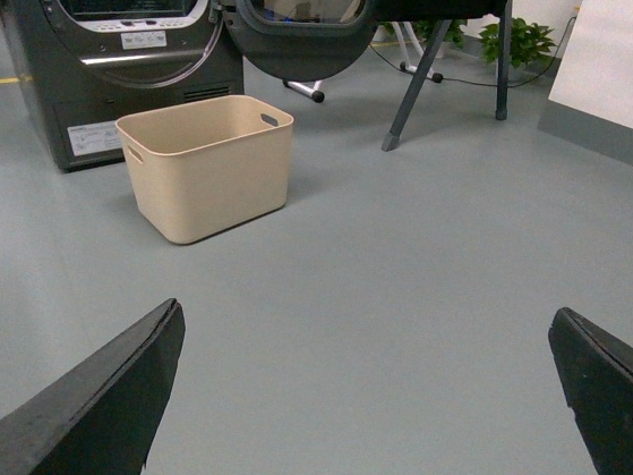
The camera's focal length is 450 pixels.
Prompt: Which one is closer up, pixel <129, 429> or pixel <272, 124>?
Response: pixel <129, 429>

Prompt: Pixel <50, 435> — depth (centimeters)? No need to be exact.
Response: 6

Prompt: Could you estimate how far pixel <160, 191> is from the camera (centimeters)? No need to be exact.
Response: 98

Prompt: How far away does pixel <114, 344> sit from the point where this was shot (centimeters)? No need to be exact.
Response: 8

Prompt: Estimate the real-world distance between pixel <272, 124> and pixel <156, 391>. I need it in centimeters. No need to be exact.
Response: 117

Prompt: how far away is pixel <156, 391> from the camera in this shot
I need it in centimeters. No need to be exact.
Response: 9

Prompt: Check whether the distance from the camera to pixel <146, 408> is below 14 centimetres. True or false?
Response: true

